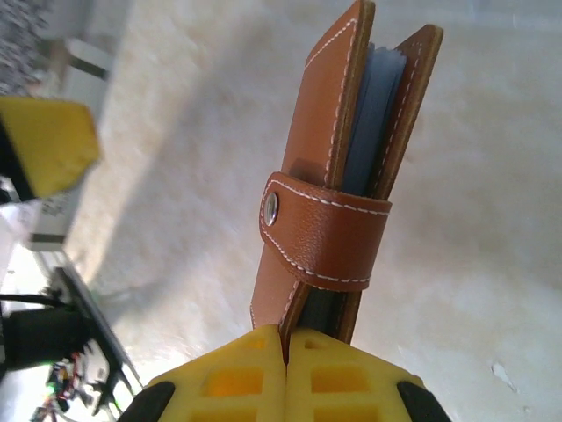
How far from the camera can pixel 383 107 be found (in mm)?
82

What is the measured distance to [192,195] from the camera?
0.297m

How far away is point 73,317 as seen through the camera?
38.2cm

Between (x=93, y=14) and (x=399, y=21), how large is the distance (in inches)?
19.11

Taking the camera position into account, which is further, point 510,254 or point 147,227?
point 147,227

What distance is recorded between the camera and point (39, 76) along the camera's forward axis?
483 mm

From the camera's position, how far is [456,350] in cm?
15.9

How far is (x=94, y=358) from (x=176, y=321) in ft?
0.462

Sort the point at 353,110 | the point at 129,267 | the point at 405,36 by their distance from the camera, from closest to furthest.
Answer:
the point at 353,110, the point at 405,36, the point at 129,267

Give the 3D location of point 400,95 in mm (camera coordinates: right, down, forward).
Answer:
(28, -28, 80)

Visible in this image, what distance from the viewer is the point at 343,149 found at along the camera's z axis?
7.7 cm

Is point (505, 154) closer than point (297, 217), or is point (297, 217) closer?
point (297, 217)

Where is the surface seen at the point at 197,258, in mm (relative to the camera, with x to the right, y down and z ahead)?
(-69, 36, 284)

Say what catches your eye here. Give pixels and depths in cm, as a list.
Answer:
- brown leather card holder (334, 132): 7.7 cm

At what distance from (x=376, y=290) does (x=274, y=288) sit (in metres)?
0.102

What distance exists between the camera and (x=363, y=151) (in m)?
0.084

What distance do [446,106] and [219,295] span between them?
0.197m

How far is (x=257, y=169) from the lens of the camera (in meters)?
0.252
